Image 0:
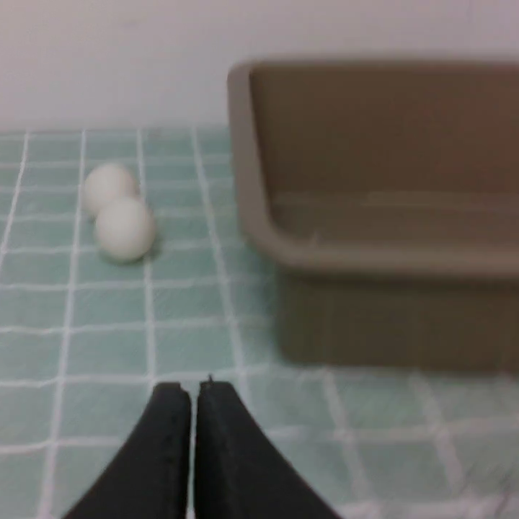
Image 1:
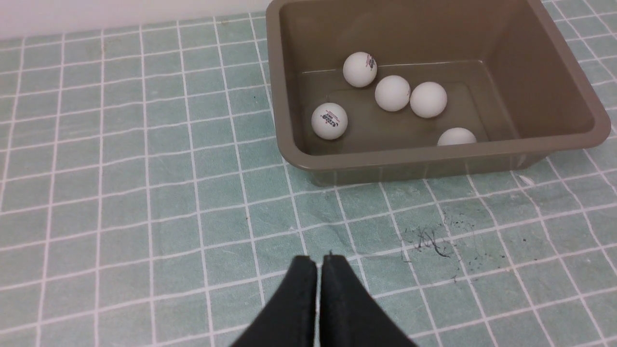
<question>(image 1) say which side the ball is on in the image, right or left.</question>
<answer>right</answer>
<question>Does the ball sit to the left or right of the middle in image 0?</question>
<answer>left</answer>
